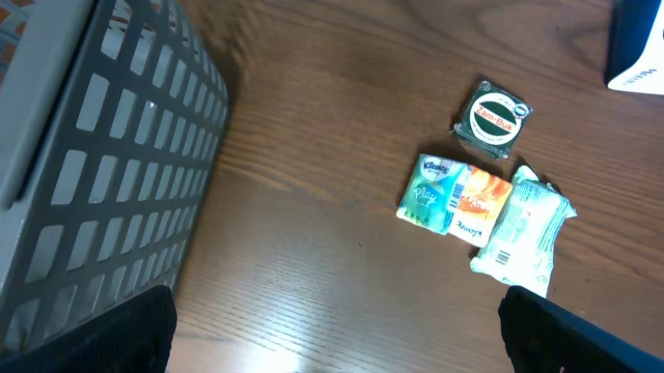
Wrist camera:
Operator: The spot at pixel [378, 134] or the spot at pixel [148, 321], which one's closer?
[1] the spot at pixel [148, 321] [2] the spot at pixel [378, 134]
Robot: 1
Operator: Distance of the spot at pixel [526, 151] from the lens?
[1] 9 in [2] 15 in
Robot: 2
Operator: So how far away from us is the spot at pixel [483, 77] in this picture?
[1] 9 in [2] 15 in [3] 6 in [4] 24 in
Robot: 2
